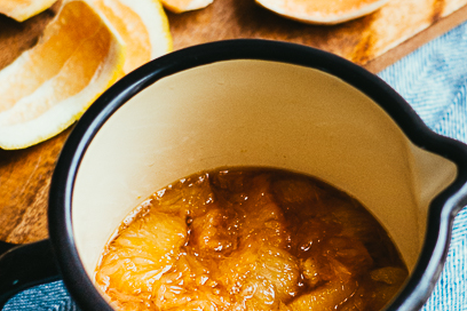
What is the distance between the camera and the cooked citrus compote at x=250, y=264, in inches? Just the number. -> 15.2
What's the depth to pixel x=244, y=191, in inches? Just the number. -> 16.0
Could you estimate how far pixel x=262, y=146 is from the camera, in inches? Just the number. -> 16.0
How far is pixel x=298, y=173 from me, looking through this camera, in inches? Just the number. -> 16.2
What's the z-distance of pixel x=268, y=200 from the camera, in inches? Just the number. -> 15.9
